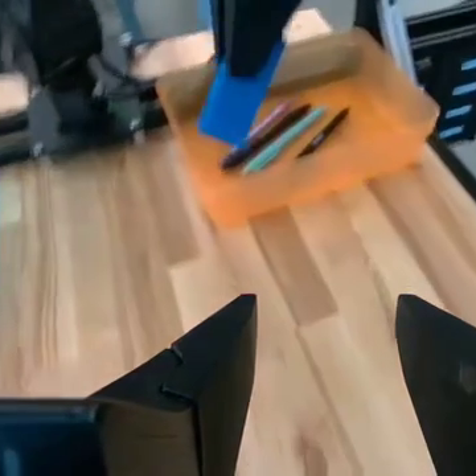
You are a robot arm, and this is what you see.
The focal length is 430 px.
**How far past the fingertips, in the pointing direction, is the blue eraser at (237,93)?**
~16.4 cm.

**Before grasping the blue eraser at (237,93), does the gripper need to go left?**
Yes.

